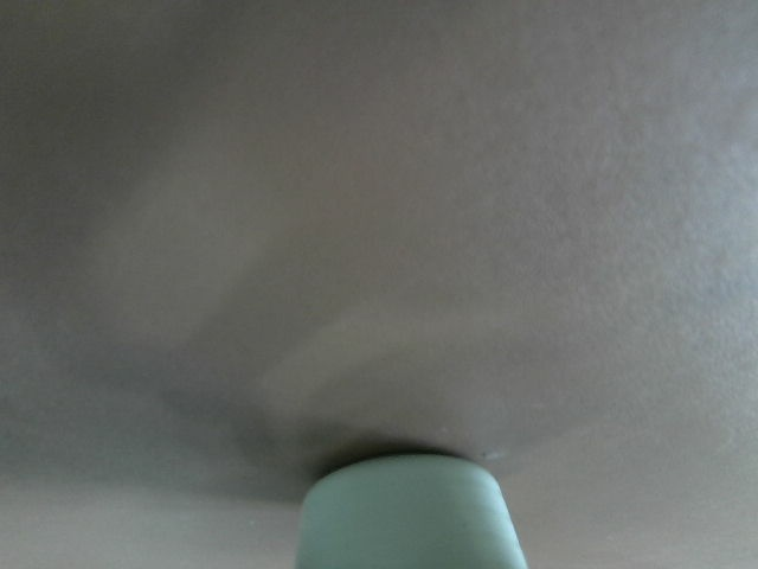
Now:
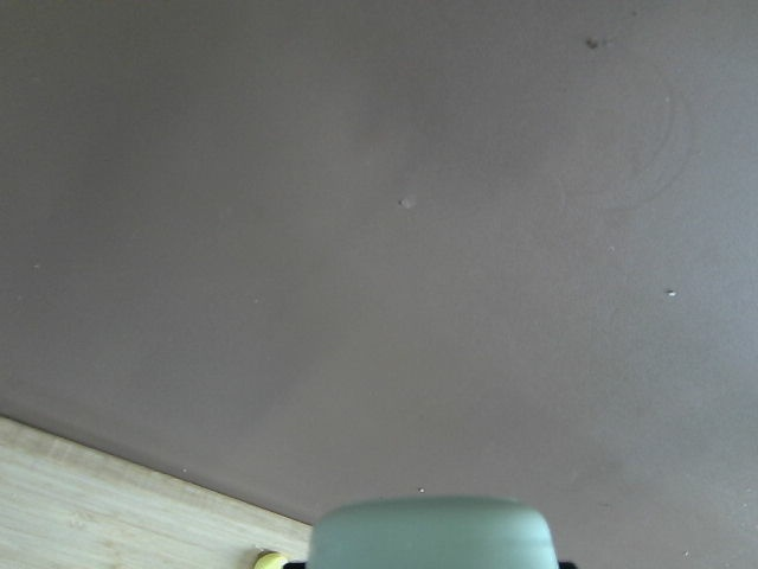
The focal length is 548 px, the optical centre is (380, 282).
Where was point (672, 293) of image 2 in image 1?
out of view
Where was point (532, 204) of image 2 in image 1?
[680, 448]
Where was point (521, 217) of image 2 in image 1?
[657, 457]
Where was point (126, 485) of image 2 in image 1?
out of view
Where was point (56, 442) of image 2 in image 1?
out of view
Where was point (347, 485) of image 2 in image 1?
out of view
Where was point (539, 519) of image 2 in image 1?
moved
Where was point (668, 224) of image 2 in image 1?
out of view
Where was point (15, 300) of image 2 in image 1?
out of view
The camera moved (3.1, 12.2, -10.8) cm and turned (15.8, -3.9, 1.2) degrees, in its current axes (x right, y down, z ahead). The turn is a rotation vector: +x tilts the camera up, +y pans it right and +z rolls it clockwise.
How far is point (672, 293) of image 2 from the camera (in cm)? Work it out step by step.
Same point in image 1: out of view, so can't triangulate
Depth ≈ 27.3 cm
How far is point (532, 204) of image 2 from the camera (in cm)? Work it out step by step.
Same point in image 1: (680, 448)
Lens distortion: small
With the camera's turn undone = (680, 448) rotated by (-15.8, 3.9, -1.2) degrees = (783, 638)
Disparity in y = 638 - 204 = 434 px
Pixels from centre = 638 - 282 = 356 px
Depth = (focal length * move down - pixels from centre * move ahead) / disparity = (548 * 12.2 - 356 * (-10.8)) / 434 = (6685.6 - (-3844.8)) / 434 = 10530.4 / 434 = 24.3 cm
